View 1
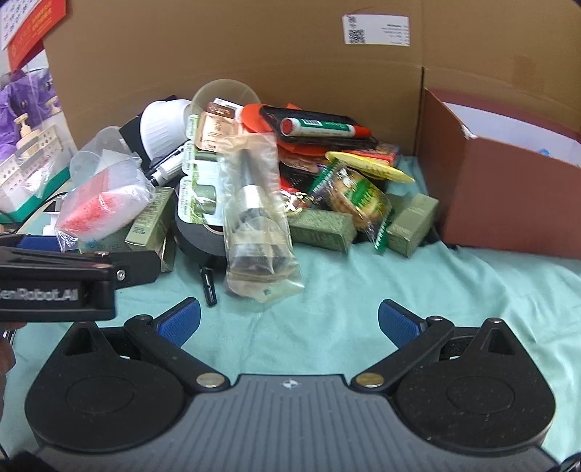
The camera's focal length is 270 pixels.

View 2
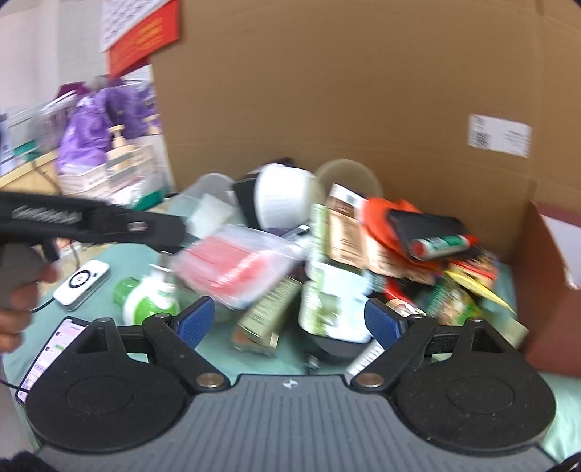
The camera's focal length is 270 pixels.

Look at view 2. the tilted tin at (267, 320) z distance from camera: 214mm.
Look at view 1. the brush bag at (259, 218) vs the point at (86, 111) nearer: The brush bag at (259, 218).
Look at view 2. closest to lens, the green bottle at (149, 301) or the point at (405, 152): The green bottle at (149, 301).
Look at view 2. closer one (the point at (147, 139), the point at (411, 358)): The point at (411, 358).
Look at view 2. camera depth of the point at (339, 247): 242mm.
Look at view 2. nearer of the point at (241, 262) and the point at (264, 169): The point at (241, 262).
